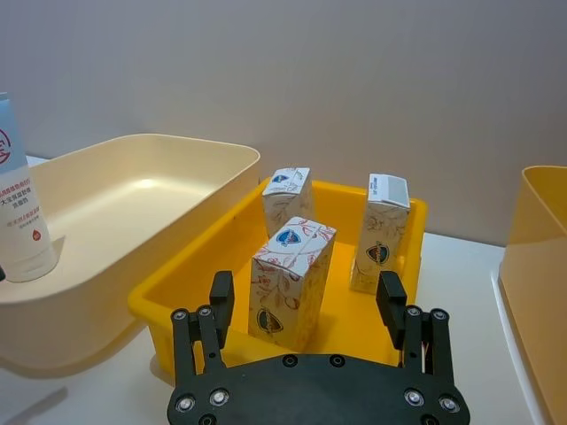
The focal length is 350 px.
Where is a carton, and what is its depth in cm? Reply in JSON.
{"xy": [386, 212], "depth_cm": 28.7}
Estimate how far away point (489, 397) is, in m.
0.246
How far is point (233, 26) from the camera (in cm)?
42.6
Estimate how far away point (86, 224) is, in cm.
45.4
